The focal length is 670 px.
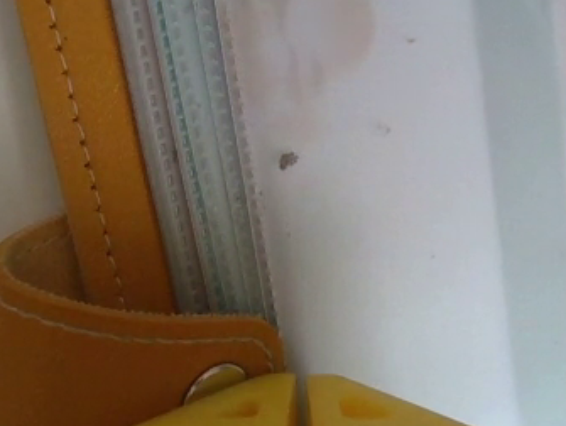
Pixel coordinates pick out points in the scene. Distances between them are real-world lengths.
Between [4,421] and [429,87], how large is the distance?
6.7cm

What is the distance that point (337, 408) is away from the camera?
0.081m

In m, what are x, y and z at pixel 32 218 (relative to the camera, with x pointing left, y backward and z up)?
(0.033, -0.087, -0.001)

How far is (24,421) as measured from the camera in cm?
7.8

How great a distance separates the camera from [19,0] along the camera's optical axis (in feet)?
0.252

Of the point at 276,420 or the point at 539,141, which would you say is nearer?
the point at 276,420

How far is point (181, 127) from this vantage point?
0.271 feet

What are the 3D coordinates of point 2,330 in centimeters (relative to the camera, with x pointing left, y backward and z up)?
(3.1, -7.6, -1.3)

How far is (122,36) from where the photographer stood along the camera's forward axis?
0.079 m

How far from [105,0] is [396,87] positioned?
0.039 m

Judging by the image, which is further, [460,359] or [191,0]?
[460,359]

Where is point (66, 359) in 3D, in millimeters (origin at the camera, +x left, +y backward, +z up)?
(24, -76, -16)

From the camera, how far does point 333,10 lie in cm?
8.3

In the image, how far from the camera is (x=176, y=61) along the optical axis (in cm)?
8.0

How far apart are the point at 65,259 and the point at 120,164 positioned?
0.014 meters

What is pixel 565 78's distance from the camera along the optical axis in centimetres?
9.8

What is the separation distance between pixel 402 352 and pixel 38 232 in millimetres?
53

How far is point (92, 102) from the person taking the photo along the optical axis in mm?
81

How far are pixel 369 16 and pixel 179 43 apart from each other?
0.025 metres

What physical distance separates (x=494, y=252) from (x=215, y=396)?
0.046m
